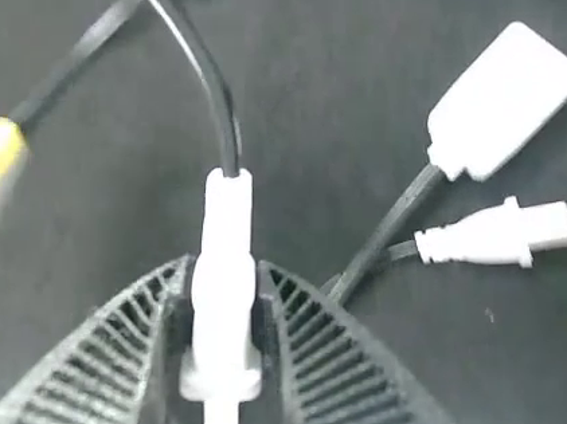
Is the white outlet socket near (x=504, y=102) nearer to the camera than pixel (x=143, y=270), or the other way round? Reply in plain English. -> Going with the white outlet socket near (x=504, y=102).
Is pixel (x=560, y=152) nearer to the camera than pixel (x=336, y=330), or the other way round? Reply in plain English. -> Going with pixel (x=336, y=330).
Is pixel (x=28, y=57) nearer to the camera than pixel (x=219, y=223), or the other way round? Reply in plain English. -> Going with pixel (x=219, y=223).
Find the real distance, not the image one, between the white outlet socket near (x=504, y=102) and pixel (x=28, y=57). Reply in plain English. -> 21.3 cm
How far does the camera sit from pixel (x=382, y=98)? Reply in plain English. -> It's 24.9 cm away.
